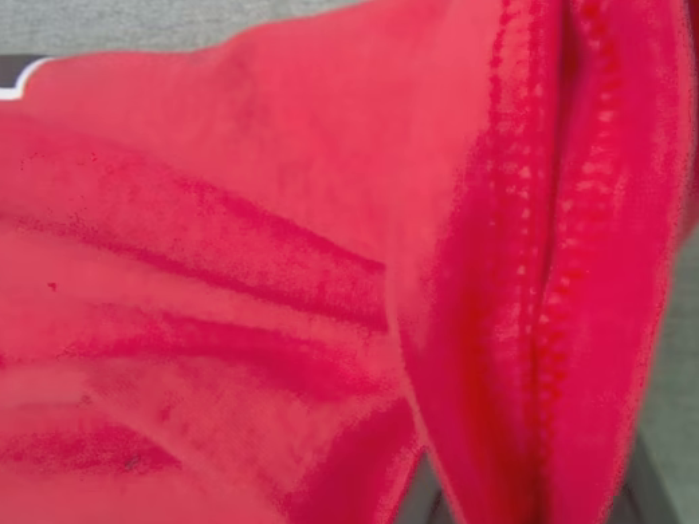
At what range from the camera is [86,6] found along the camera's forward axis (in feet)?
0.606

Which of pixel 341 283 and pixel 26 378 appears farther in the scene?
pixel 26 378

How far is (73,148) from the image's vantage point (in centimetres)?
16.9

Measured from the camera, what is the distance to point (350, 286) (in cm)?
12.9

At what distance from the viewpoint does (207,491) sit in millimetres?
147

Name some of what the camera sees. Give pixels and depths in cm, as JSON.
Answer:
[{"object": "garment", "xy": [204, 253], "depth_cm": 14.9}]

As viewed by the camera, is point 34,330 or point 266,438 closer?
point 266,438

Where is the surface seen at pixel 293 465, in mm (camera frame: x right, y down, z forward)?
(-10, 38, 129)

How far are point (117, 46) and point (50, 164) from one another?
3.2cm

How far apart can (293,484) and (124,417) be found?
45mm

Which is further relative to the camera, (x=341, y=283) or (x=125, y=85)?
(x=125, y=85)

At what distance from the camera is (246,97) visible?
0.139 metres

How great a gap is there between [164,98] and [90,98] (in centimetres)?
2.2

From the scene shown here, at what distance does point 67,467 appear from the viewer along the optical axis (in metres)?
0.169

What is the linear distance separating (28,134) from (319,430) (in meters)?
0.103

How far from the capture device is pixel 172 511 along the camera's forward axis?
152 mm

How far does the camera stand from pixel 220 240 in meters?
0.147

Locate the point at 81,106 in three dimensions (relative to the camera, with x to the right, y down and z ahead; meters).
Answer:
(-0.057, -0.034, 0.164)
